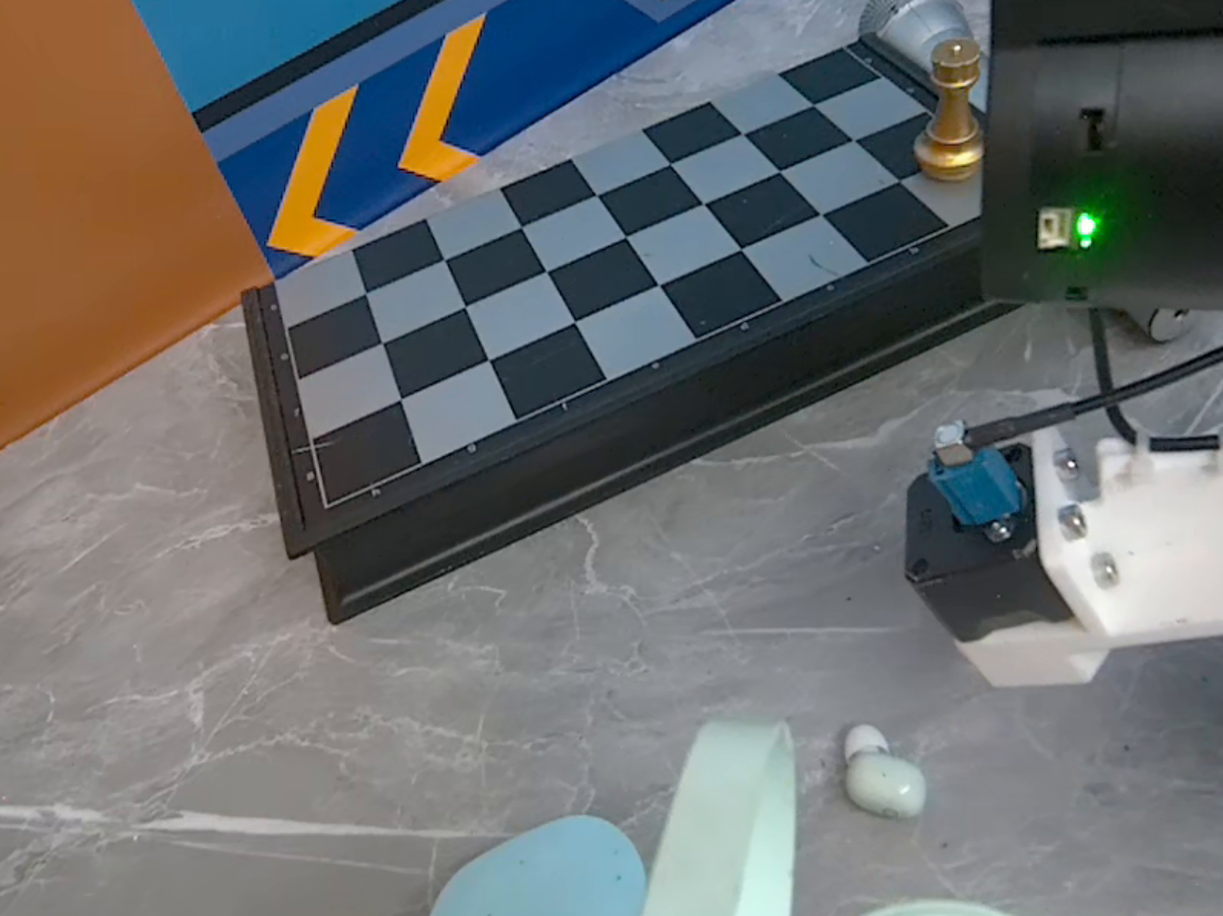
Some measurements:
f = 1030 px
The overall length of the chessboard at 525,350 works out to 27.5 cm.
